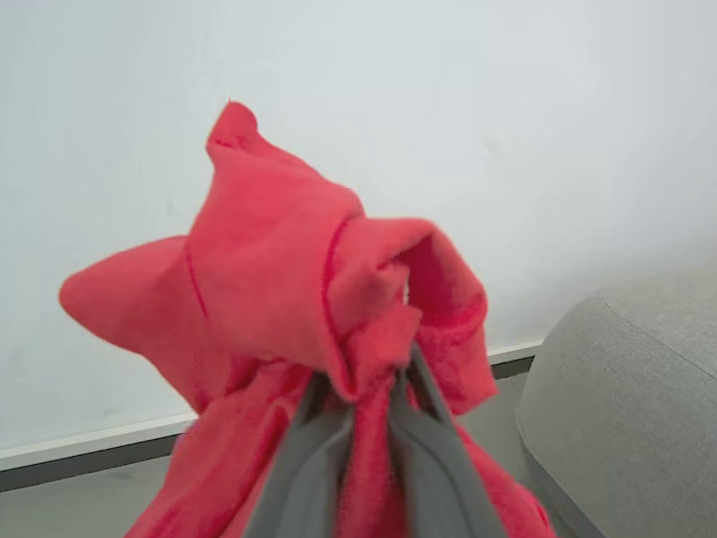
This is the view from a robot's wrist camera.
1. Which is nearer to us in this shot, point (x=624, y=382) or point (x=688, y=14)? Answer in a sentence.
It's point (x=624, y=382).
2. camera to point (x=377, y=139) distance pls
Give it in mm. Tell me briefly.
604 millimetres or so.
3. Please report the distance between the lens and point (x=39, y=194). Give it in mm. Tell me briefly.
487 millimetres.
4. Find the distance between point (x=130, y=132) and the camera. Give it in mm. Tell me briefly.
About 497 millimetres.
